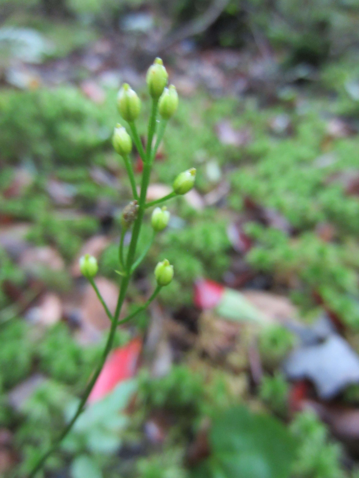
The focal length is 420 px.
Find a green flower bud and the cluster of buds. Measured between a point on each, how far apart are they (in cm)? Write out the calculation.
Green flower bud: at (156, 78), depth: about 5.4 cm
Cluster of buds: at (126, 148), depth: about 5.8 cm
Difference in the image plane: about 0.9 cm
Depth difference = 5.8 - 5.4 = 0.4 cm
Total distance = sqrt(difference in the image plane^2 + depth difference^2) = sqrt(0.9^2 + 0.4^2) = 1.0 cm
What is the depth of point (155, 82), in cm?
5.4
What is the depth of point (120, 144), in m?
0.06
